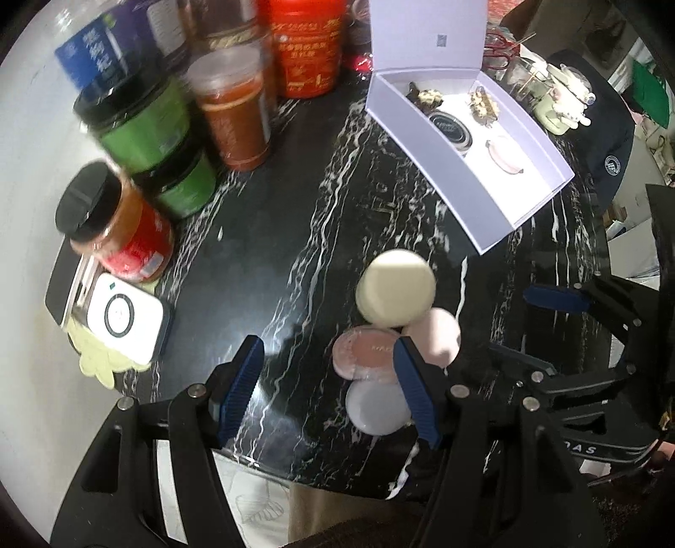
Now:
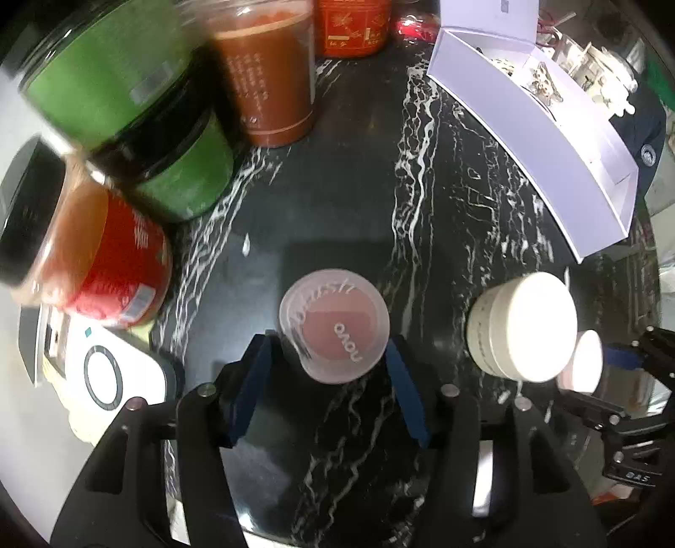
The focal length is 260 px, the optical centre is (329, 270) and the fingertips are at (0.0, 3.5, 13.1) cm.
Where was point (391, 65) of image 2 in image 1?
[337, 103]
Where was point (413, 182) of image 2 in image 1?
[330, 195]
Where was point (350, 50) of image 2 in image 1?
[305, 93]
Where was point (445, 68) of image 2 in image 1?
[374, 106]
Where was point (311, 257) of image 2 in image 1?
[257, 242]
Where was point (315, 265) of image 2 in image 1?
[259, 247]
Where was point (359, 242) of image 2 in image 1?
[287, 233]
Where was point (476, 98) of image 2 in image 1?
[397, 128]
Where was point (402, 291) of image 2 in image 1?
[312, 264]
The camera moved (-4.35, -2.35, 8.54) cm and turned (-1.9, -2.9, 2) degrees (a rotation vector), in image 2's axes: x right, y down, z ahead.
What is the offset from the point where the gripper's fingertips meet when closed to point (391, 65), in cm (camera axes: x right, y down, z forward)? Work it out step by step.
Match in image 1: (337, 103)
Lens distortion: too large to triangulate
Depth ≈ 19.3 cm
Right of the camera ≈ 6.1 cm
Down from the camera ≈ -20.3 cm
Offset = (right, down, depth) - fingertips = (6.1, -20.3, 19.3) - (0.0, 3.5, 13.1) = (6.1, -23.8, 6.2) cm
Between the fingers? no
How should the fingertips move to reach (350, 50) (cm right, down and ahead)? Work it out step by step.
Match in image 1: (305, 93)
Lens distortion: too large to triangulate
Depth ≈ 17.9 cm
Right of the camera ≈ 2.0 cm
Down from the camera ≈ -20.7 cm
Offset = (right, down, depth) - fingertips = (2.0, -20.7, 17.9) - (0.0, 3.5, 13.1) = (2.0, -24.2, 4.8) cm
Between the fingers? no
